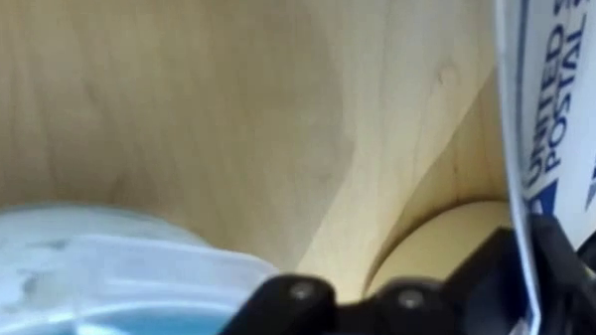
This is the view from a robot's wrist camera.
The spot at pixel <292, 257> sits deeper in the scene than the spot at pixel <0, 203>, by 6 cm.
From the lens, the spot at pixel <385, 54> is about 24 cm away.
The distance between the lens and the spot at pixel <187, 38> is 21 cm.
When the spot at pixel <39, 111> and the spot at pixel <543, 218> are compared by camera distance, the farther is the spot at pixel <39, 111>.
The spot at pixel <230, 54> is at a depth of 21 cm.
